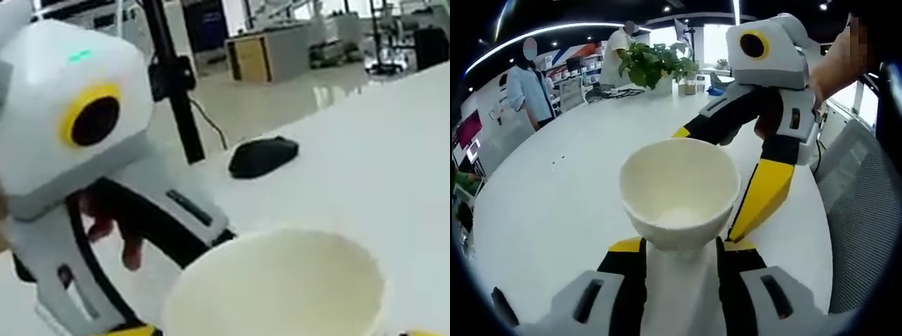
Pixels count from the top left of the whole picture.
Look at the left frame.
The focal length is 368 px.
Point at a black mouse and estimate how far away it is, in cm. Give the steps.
Location: (263, 156)
Endpoints: (227, 168), (299, 143)
Size in the image = sqrt((299 - 227)**2 + (168 - 143)**2) = 76 px
Actual size ~ 10.4 cm
Depth = focal length * actual size / size in the image = 368 * 10.4 / 76 = 50.4 cm
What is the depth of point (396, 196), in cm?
36.4
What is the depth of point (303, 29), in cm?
492.7
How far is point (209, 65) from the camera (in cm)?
550.9
